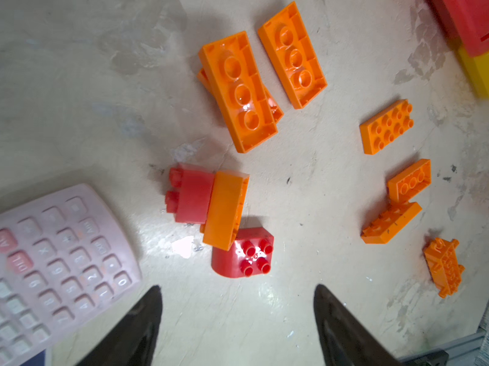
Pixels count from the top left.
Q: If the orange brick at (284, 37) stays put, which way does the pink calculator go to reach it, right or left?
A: Right
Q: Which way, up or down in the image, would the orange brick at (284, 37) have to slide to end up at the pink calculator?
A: Down
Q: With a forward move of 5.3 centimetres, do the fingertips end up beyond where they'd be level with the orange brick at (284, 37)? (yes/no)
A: No
